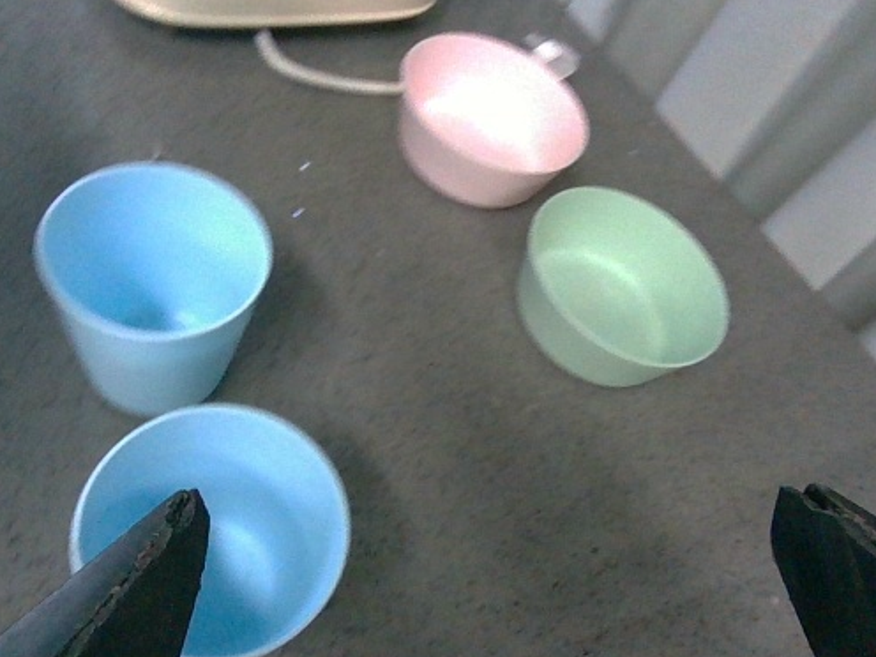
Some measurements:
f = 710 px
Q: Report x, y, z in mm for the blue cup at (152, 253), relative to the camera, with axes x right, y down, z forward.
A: (-108, -38, 289)
